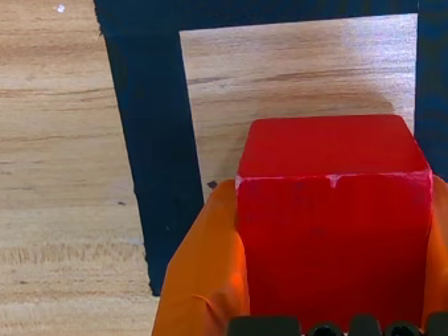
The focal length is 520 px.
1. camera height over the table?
139 millimetres
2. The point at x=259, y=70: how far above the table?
0 millimetres
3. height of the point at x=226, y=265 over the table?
51 millimetres
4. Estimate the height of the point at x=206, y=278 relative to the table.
55 millimetres
